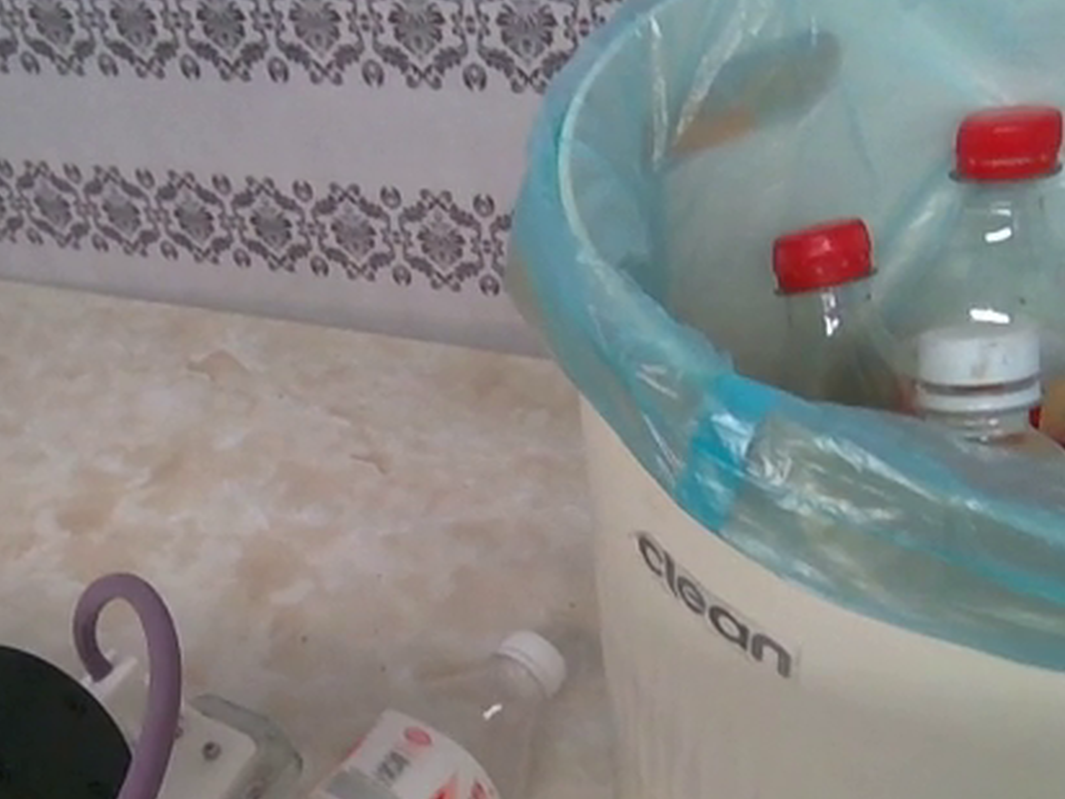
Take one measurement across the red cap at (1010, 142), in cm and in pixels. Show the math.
True size ~ 2.2 cm
Edge pixels: (1010, 107), (1010, 179)
Size in the image = 179 - 107 = 72 px
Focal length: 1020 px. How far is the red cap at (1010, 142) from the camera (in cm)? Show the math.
Distance = focal length * true size / size in the image = 1020 * 2.2 / 72 = 31.2 cm
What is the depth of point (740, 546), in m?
0.185
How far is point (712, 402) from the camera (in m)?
0.182
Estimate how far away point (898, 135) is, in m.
0.338
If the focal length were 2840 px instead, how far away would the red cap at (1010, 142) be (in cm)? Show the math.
Distance = focal length * true size / size in the image = 2840 * 2.2 / 72 = 86.8 cm
